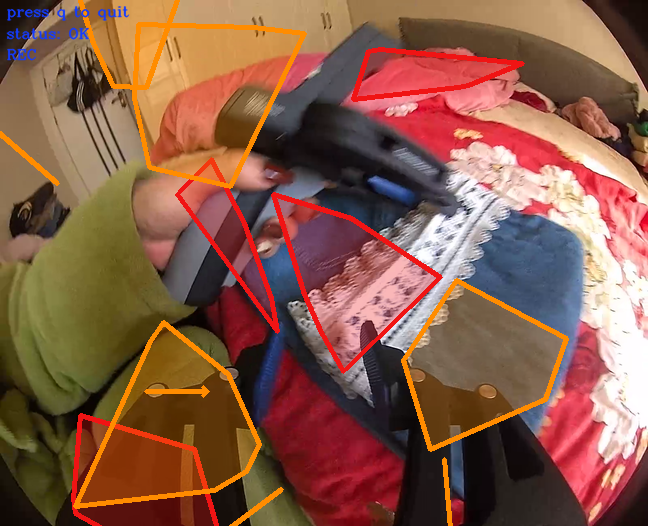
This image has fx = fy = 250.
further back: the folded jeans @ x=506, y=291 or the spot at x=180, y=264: the folded jeans @ x=506, y=291
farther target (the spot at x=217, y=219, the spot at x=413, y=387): the spot at x=217, y=219
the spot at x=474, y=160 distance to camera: 29.0 cm
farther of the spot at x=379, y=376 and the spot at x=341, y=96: the spot at x=341, y=96
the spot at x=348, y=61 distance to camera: 9.6 cm
